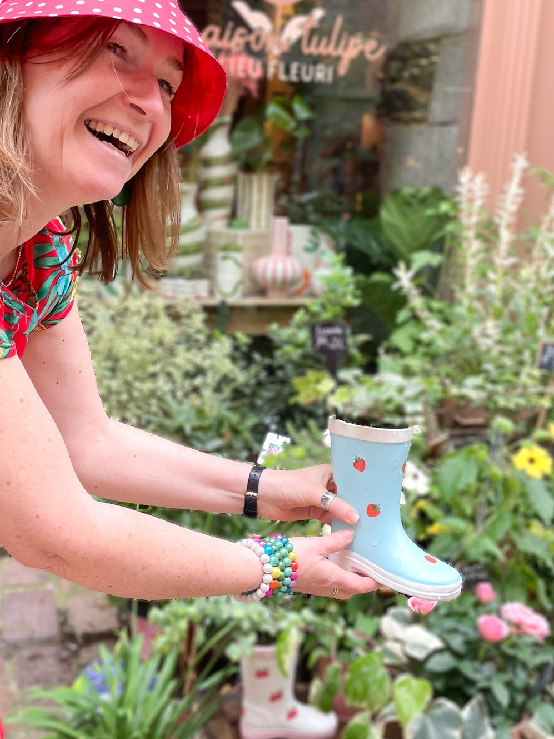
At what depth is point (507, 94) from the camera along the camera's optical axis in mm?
3499

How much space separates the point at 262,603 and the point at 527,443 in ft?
2.53

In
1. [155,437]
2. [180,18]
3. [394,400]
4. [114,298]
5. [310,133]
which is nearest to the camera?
[180,18]

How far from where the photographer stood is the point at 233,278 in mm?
3519

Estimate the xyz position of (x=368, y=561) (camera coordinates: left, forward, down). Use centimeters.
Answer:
(-10, 94, 21)

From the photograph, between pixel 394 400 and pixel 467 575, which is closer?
pixel 467 575

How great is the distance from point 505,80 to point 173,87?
291 cm

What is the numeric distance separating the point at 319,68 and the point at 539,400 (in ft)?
5.94

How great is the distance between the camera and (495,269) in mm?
2779

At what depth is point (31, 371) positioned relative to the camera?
109 cm

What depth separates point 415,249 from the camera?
11.9 ft

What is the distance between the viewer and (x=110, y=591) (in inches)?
32.5

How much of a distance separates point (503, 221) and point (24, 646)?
2022 mm

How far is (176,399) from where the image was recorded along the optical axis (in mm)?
2707

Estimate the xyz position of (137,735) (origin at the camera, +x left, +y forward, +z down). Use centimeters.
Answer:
(30, 186, 79)

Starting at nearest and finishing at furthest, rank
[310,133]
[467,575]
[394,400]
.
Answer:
[467,575], [394,400], [310,133]

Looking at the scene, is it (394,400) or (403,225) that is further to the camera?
(403,225)

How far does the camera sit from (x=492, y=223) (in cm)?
335

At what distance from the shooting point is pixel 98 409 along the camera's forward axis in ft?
3.69

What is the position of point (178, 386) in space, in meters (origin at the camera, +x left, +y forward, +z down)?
(0.31, 2.65, 0.05)

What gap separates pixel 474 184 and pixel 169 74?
6.47 feet

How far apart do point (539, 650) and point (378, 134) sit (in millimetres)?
2298

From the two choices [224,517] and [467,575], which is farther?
[224,517]
